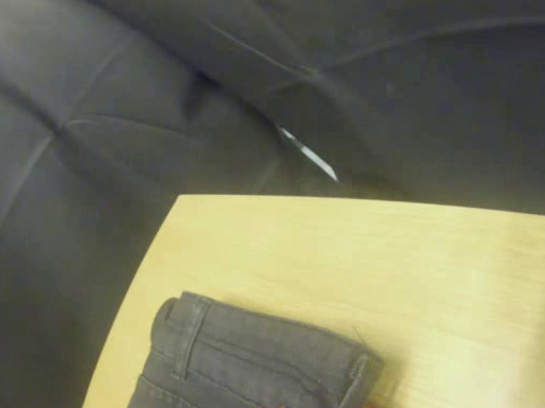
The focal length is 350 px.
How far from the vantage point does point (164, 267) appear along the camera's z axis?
1.171ft

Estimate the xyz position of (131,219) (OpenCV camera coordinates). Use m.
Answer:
(-0.230, 0.020, 0.527)

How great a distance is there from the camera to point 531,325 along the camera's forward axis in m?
0.095

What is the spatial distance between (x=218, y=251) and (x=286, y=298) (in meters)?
0.111

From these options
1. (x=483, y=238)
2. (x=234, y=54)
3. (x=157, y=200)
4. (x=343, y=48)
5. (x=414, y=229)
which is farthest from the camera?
(x=157, y=200)

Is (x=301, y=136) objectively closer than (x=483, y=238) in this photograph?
No

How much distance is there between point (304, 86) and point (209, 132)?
0.211 metres

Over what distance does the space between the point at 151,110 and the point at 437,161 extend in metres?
0.442

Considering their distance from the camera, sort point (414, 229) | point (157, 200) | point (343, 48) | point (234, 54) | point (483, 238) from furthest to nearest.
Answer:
1. point (157, 200)
2. point (234, 54)
3. point (343, 48)
4. point (414, 229)
5. point (483, 238)

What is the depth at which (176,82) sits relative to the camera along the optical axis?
527mm

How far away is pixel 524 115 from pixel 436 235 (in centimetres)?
25.2

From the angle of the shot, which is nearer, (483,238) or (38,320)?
(483,238)

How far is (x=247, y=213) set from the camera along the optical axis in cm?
30.0

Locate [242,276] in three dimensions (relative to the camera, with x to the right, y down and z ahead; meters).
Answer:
(-0.023, 0.059, 0.245)

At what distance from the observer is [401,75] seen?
337mm

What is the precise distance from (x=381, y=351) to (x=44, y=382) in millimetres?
566

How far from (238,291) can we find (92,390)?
1.005 ft

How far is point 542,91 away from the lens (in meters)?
0.240

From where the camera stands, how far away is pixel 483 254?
0.130m

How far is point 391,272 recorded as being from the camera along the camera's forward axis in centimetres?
15.9

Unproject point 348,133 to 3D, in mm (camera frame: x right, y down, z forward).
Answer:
(106, -119, 481)

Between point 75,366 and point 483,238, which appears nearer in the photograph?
point 483,238

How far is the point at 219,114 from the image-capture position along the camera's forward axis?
1.910ft
